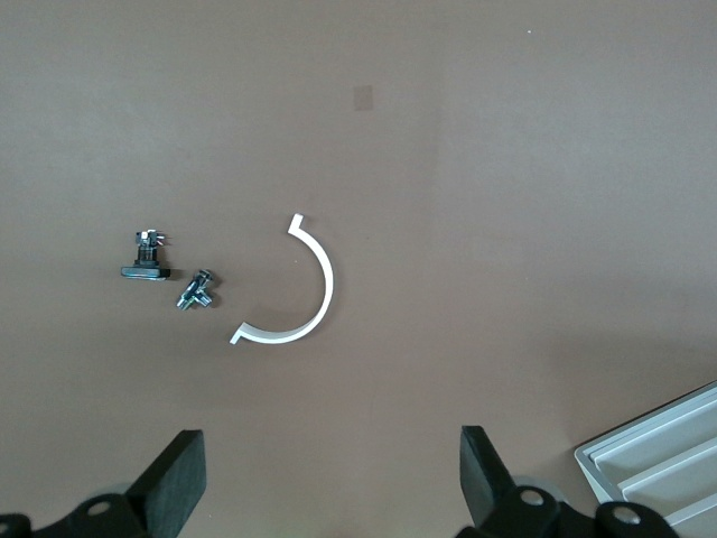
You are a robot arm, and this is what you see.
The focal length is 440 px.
Query: What left-right shift would put the TCP in line with the white curved clip at (264, 336) (centimeters)? Leave out the unit. Count right as positive.
Result: -12.3
Query: Would the hand remain short of the white curved clip at (264, 336) following a 100 centimetres forward move along its axis? Yes or no?
Result: No.
